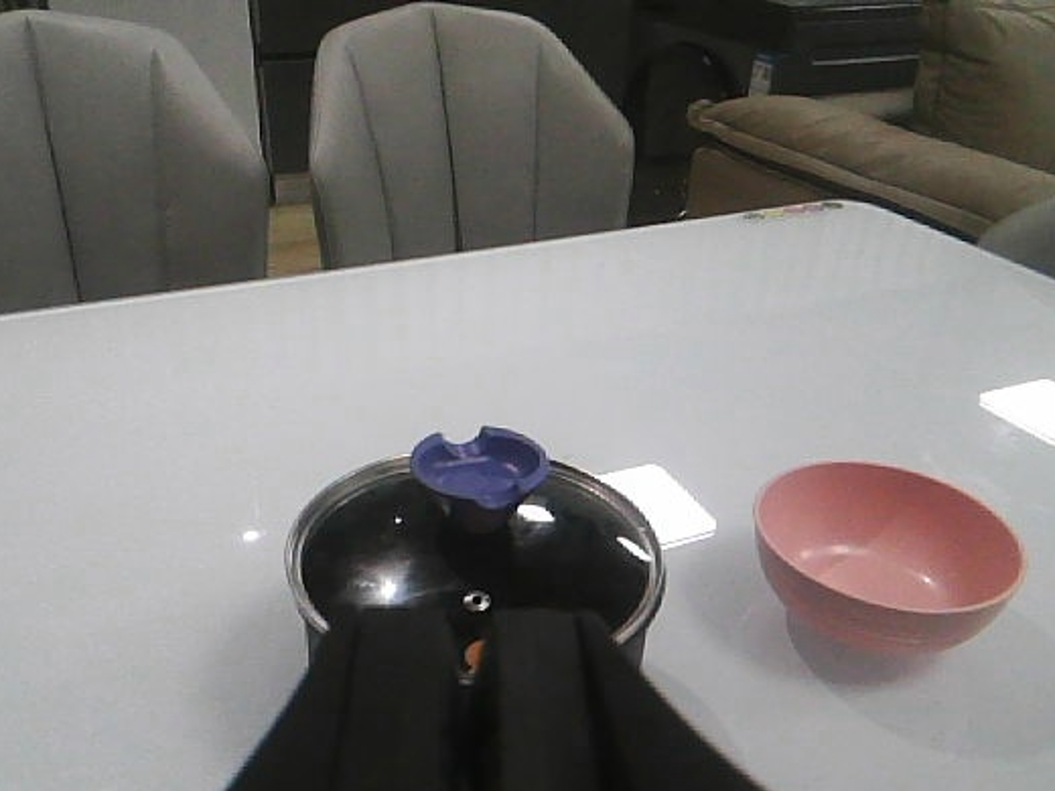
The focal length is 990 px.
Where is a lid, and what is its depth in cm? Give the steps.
Pixel: (378, 538)
Edges: (289, 543), (660, 553)
Size in the image = √((660 - 289)² + (553 - 543)²) = 371 px
Physical size ≈ 17.4 cm
Depth = focal length · physical size / size in the image = 990 · 17.4 / 371 = 46.4 cm
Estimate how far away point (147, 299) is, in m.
0.94
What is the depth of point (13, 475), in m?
0.68
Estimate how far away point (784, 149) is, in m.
1.80
